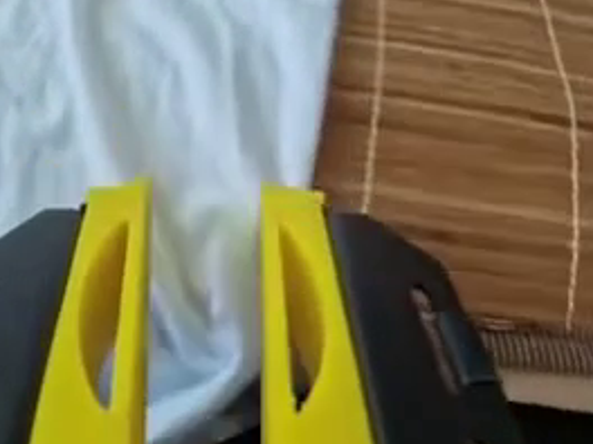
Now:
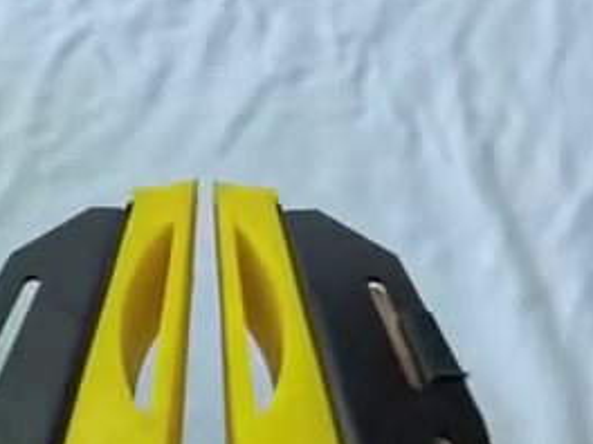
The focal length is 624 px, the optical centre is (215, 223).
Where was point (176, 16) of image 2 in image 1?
out of view
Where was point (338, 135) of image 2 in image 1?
out of view
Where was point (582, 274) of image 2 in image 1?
out of view
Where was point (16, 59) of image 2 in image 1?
out of view
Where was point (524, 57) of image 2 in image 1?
out of view
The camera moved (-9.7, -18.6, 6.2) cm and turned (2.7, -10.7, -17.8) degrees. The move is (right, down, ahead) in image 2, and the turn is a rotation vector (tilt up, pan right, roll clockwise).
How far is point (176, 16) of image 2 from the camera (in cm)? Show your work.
In image 1: out of view, so can't triangulate
Estimated depth ≈ 32.6 cm
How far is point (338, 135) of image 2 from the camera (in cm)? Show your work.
In image 1: out of view, so can't triangulate
Estimated depth ≈ 28.0 cm
